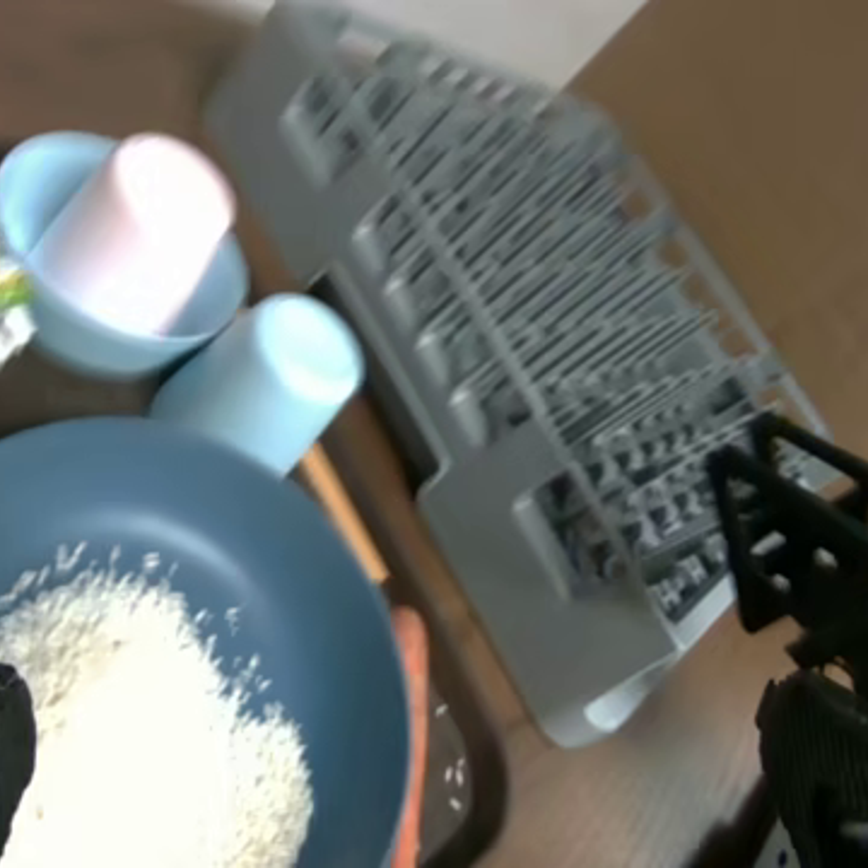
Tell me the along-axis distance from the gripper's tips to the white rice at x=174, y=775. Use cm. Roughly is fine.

13 cm

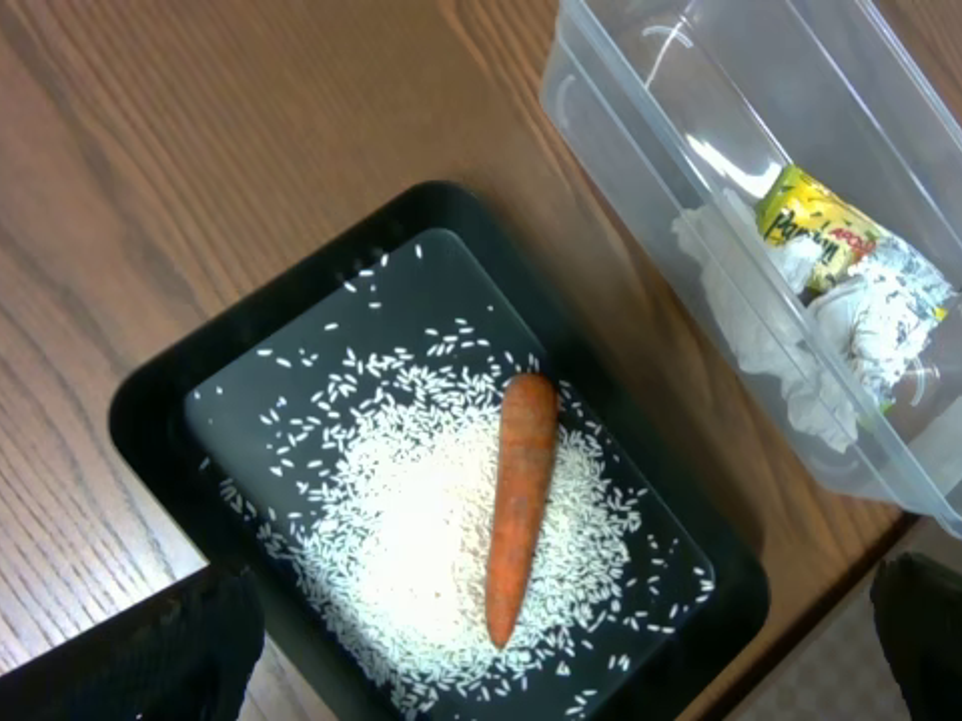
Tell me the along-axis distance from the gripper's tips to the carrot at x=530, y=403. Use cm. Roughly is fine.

20 cm

